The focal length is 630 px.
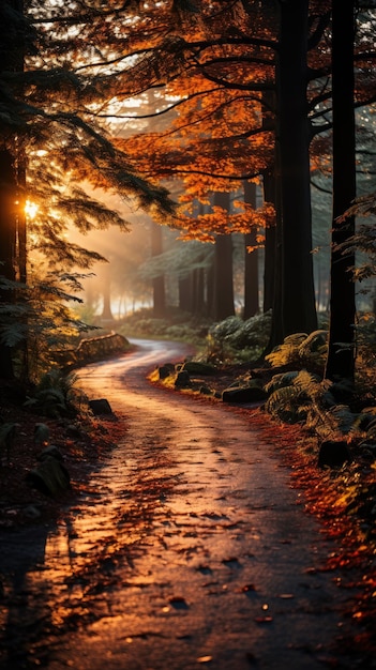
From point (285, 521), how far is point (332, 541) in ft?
2.13

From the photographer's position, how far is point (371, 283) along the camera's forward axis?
6056 centimetres

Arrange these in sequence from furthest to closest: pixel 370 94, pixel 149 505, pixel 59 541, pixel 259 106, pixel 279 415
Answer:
pixel 259 106
pixel 370 94
pixel 279 415
pixel 149 505
pixel 59 541

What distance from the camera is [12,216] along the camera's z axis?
11203mm

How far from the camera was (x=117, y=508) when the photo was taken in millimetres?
6617

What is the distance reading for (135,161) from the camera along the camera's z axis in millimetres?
16031

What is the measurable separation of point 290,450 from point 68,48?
10.2 meters

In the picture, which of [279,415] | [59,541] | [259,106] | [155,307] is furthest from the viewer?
[155,307]

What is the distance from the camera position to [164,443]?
33.5ft

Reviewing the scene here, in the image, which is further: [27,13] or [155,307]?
[155,307]

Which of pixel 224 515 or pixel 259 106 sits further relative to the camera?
pixel 259 106

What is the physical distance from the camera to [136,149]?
16453 mm

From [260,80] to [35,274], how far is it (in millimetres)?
9961

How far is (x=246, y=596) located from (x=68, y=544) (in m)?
1.80

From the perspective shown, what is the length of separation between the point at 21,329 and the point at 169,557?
5341mm

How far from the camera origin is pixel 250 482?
7590 mm

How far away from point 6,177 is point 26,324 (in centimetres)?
301

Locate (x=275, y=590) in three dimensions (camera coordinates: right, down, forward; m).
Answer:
(0.64, 1.87, 4.62)

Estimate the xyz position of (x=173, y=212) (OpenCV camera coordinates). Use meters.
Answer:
(-0.29, -2.39, 12.30)

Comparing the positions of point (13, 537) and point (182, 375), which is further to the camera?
point (182, 375)

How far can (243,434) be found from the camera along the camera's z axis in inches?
426

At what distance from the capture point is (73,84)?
33.2 ft

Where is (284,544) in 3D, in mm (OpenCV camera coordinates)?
(843, 1832, 5531)
